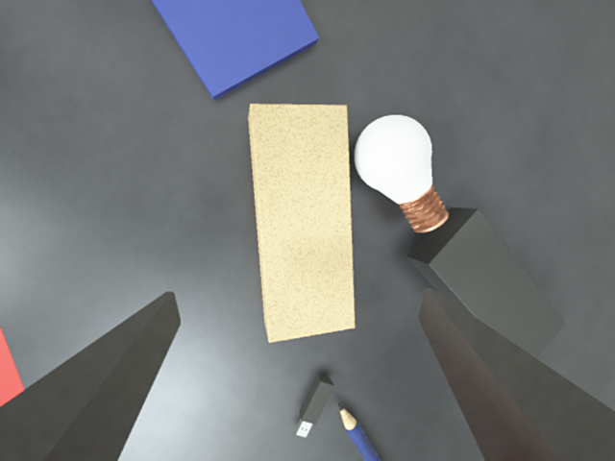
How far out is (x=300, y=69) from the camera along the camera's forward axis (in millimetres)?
191

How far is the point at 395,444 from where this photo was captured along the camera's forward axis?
24.5 cm

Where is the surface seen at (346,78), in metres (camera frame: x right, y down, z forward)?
(0.027, -0.106, 0.199)

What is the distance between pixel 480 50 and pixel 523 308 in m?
0.204

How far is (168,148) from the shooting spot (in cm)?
17.8

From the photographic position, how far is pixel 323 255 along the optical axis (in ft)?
0.579

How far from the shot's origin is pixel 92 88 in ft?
0.541

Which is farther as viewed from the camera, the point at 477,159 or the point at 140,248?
the point at 477,159

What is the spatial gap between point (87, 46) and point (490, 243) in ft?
0.943

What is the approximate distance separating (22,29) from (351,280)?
0.765 ft

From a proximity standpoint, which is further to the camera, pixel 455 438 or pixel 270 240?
pixel 455 438

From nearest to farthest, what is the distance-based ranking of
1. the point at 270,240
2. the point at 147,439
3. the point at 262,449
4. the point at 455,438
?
the point at 270,240, the point at 147,439, the point at 262,449, the point at 455,438

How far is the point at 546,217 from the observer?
0.838ft

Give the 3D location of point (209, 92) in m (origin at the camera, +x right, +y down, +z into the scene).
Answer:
(-0.060, -0.085, 0.176)

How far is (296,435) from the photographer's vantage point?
0.728 ft

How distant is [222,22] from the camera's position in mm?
170

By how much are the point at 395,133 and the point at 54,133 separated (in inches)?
7.72
